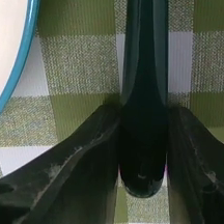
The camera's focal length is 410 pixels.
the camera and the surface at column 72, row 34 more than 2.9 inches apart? yep
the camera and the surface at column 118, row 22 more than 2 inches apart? yep
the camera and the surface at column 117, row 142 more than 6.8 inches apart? nope
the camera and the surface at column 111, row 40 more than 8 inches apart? nope
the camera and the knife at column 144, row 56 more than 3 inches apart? yep
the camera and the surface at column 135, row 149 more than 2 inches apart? yep
